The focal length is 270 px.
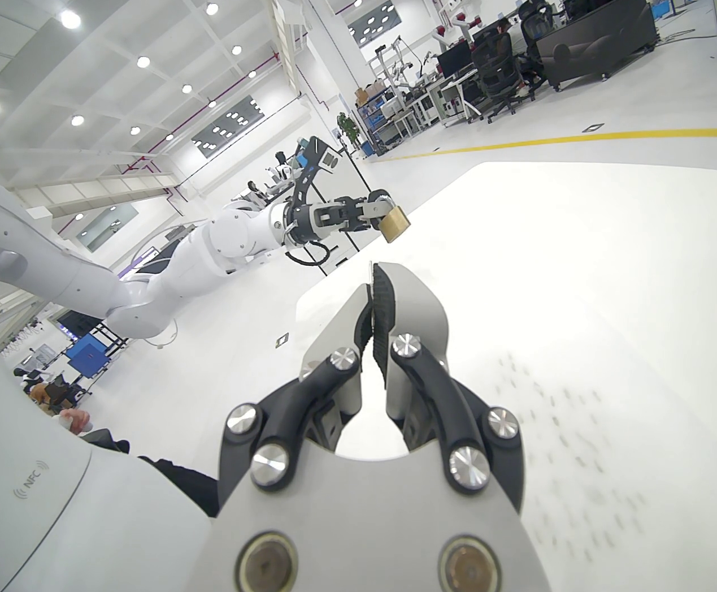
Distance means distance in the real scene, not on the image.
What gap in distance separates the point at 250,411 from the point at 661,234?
1.229 feet

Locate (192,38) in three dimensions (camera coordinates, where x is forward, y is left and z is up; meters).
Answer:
(3.405, 2.364, 3.665)

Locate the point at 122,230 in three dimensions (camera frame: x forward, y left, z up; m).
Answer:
(5.080, 4.634, 1.286)

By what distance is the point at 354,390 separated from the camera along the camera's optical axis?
87mm

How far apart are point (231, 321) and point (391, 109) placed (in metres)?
4.74

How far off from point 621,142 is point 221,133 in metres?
6.29

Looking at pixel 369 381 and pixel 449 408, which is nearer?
pixel 449 408

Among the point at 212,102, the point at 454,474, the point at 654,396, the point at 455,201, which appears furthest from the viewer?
the point at 212,102

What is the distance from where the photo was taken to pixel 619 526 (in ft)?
0.44

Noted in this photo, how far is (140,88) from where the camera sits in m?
3.67

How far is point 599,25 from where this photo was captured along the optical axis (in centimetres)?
212.7

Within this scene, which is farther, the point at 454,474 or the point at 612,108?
the point at 612,108

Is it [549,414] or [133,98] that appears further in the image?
[133,98]

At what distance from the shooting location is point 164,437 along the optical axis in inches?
88.69

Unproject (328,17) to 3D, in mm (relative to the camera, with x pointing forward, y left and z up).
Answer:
(3968, 482, 4550)

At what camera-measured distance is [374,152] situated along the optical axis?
5.58 m

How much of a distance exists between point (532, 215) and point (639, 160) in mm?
1737

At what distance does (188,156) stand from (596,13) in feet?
21.62

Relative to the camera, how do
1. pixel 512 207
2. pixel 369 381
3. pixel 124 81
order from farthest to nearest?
pixel 124 81 > pixel 512 207 > pixel 369 381

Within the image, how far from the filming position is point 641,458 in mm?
148

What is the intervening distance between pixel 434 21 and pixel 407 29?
546mm

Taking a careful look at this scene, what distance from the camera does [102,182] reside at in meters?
4.61

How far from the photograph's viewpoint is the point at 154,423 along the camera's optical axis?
255.2 centimetres
